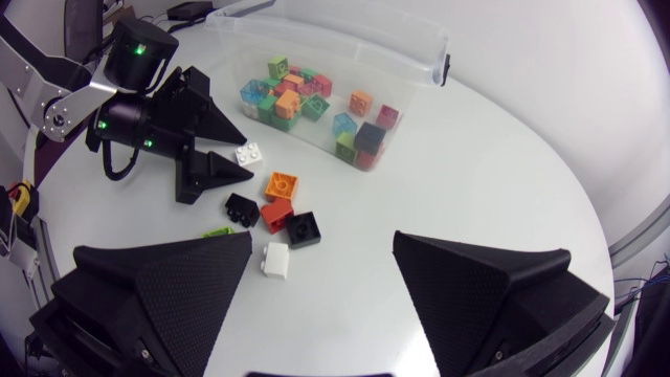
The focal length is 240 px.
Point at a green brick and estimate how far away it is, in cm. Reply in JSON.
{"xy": [345, 152], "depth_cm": 31.1}
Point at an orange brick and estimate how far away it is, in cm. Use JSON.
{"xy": [283, 183], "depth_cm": 28.0}
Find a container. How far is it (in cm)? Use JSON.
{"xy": [336, 59], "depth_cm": 20.2}
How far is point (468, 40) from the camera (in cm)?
44.0
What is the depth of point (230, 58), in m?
0.274
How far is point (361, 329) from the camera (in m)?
0.208
